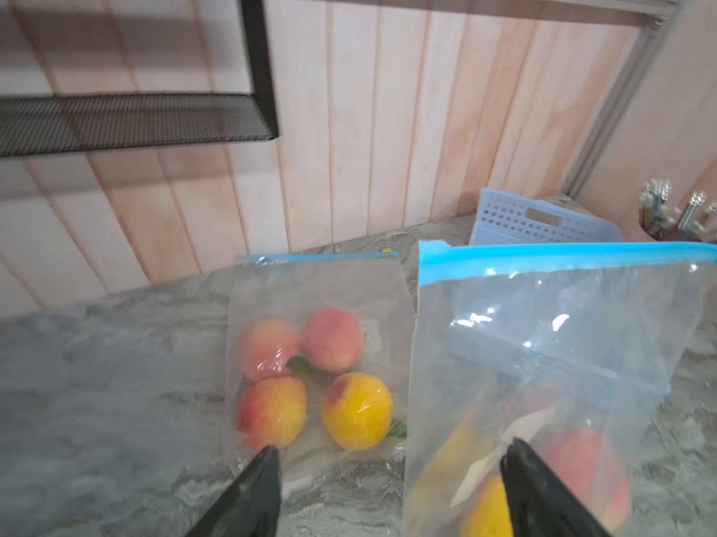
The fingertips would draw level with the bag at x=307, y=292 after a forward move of 0.369 meters.
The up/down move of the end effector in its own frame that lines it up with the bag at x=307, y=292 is 0.167 meters down.
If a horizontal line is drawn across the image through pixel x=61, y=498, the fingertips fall above it.
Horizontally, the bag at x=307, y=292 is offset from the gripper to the left.
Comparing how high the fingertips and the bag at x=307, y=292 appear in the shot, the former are lower.
